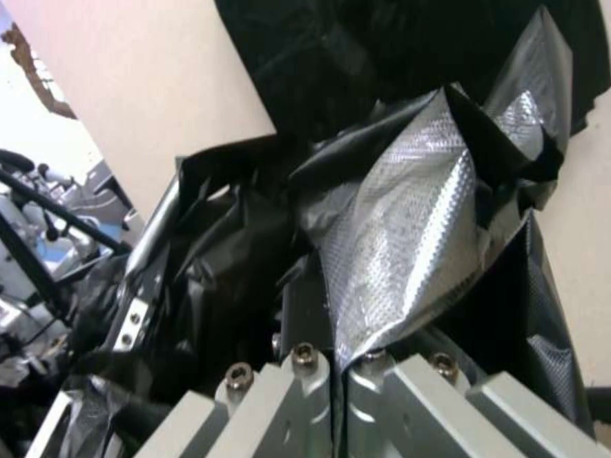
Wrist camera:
how much farther pixel (85, 76) is than pixel (469, 86) (metres) ... 0.245
estimated depth of pixel (79, 50) (metres) ... 0.563
camera-to-pixel (347, 111) distance (metres) ... 0.407
